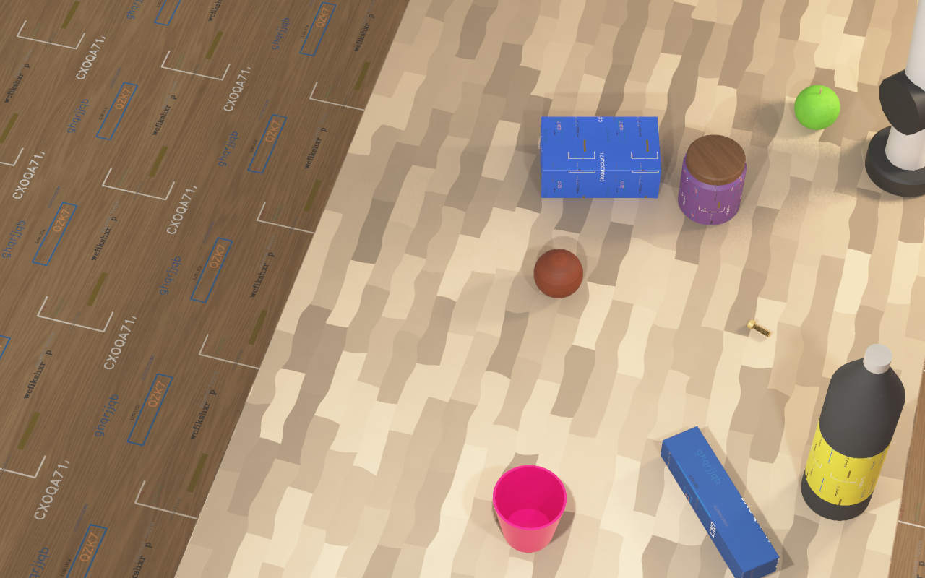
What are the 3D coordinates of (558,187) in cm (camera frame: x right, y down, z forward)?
(13.3, -14.1, 262.0)

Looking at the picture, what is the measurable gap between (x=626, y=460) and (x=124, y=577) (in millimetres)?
1023

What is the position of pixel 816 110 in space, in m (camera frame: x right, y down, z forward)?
(0.500, -0.252, 2.664)

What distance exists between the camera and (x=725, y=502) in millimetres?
2318

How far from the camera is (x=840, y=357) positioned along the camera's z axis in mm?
2484

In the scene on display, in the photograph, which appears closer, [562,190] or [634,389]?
[634,389]

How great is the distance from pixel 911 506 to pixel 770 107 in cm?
78.2

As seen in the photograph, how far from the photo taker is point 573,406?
96.23 inches

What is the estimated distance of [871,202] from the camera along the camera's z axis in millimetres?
2632

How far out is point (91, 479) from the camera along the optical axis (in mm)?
3147

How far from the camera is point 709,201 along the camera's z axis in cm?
256.1

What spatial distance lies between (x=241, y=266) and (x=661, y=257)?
1057mm

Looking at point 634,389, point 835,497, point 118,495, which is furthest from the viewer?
point 118,495

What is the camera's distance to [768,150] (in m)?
2.687

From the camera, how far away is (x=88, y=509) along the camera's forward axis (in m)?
3.115

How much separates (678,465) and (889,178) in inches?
22.15

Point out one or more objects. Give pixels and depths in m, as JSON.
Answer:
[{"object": "box", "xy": [719, 505], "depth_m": 2.316}]

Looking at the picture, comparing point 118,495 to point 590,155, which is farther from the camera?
point 118,495
